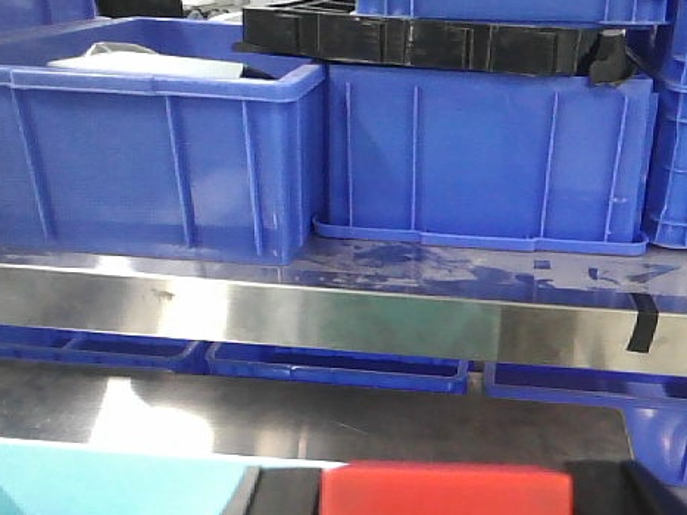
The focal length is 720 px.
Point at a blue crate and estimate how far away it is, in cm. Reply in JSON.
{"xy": [446, 158], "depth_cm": 73.7}
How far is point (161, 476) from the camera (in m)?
0.418
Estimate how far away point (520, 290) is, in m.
0.634
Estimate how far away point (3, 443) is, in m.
0.419
